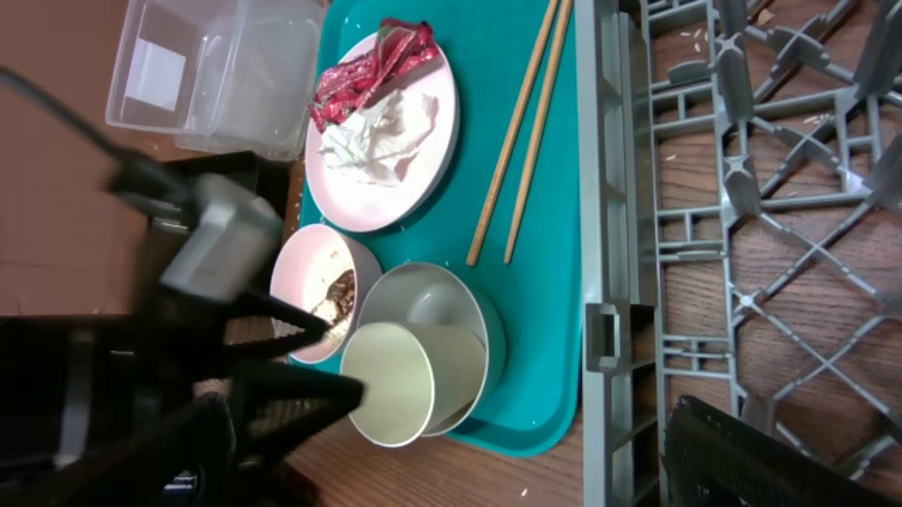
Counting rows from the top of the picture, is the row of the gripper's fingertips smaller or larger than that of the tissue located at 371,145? larger
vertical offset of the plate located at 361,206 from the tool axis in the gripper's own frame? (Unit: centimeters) 7cm down
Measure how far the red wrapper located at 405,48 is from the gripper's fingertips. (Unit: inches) about 14in
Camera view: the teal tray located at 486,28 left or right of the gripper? right
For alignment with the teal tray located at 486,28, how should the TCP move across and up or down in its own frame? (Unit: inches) 1in right and 3in up
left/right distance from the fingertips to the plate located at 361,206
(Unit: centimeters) 8cm left
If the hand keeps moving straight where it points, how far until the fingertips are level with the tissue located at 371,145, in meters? about 0.31m
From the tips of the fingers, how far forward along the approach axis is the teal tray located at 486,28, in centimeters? about 34cm
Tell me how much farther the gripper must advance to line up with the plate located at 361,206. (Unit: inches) about 13in
